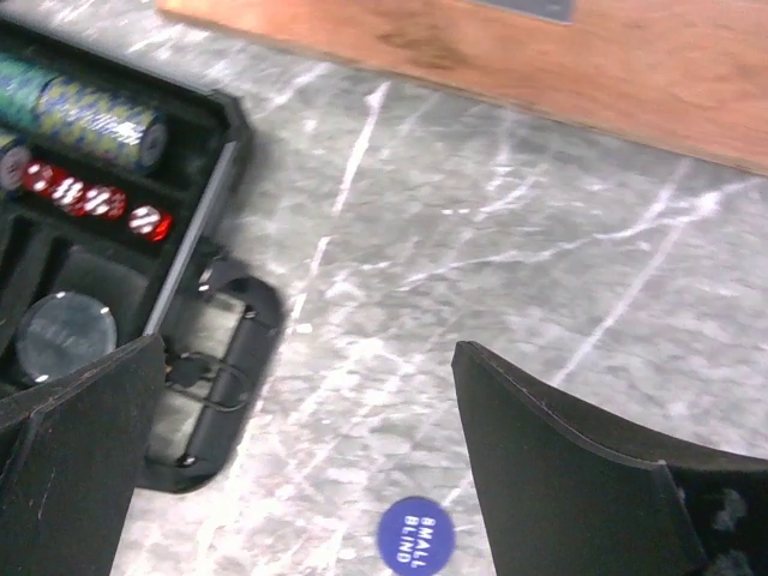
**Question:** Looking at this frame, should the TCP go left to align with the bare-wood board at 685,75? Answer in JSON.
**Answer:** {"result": false}

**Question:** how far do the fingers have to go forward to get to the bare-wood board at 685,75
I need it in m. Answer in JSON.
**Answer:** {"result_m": 0.248}

